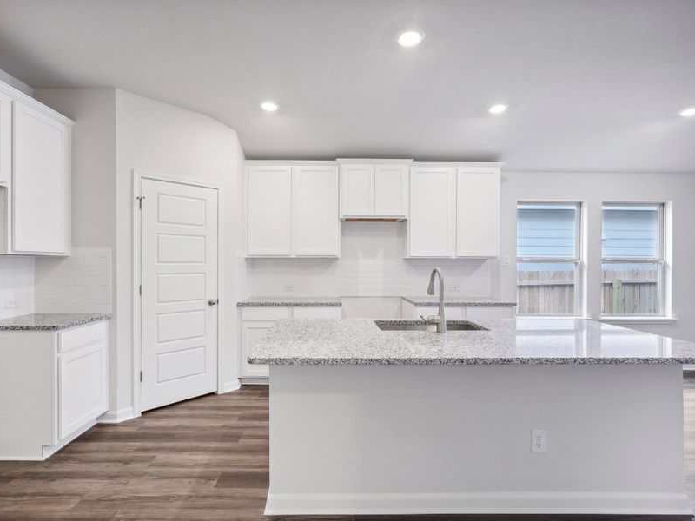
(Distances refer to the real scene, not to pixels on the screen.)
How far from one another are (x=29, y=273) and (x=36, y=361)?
87 cm

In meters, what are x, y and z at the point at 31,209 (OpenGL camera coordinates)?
(-2.18, 0.35, -2.53)

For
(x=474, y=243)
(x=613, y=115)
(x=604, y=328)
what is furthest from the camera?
(x=474, y=243)

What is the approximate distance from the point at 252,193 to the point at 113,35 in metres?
1.98

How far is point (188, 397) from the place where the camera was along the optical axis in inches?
132

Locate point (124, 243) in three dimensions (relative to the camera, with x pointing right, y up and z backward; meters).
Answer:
(-1.80, 0.14, -3.00)

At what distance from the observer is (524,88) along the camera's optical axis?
9.75ft

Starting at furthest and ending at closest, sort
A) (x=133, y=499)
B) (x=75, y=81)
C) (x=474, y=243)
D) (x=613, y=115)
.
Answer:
(x=474, y=243) → (x=613, y=115) → (x=75, y=81) → (x=133, y=499)

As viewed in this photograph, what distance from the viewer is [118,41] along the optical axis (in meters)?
2.34

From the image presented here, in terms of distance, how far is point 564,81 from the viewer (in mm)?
2861

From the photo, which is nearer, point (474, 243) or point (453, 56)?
point (453, 56)

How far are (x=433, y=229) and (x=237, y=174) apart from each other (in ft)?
7.20

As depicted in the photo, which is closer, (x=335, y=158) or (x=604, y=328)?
(x=604, y=328)

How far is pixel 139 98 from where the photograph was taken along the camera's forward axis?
3.05 metres

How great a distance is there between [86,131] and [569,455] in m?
3.88

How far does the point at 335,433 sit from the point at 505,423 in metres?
0.85

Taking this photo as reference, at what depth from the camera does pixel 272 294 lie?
4.45 metres

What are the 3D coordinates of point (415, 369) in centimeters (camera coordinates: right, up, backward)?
(34, -55, -193)

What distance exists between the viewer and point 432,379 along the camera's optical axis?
6.35ft

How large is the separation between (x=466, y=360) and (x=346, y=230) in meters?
3.03

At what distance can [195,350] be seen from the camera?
11.2 feet

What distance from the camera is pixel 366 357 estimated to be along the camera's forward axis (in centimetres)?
165
